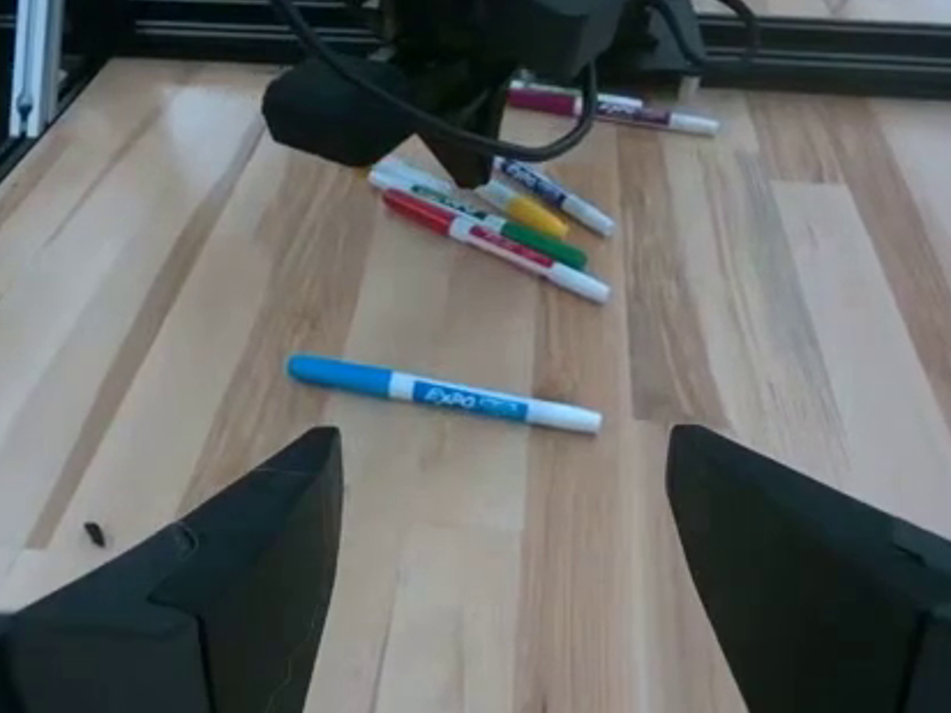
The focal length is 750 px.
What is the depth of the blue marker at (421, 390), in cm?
32.1
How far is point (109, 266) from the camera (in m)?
0.388
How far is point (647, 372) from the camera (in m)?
0.335
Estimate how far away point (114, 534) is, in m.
0.283
